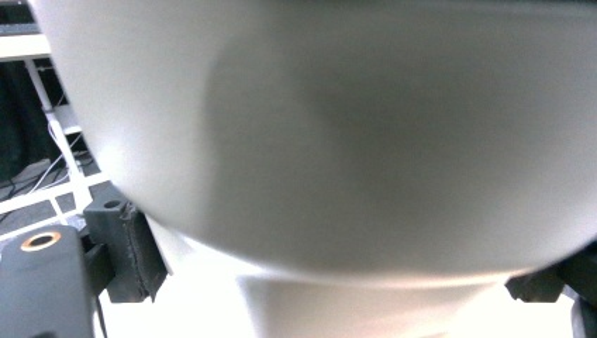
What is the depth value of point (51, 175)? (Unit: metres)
1.53 m
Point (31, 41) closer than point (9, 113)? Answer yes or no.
yes
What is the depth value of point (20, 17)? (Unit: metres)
1.19 m
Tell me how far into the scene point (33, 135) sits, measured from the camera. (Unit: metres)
1.48 m
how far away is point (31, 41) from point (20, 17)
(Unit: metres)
0.19 m
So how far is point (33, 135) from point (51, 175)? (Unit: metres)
0.21 m
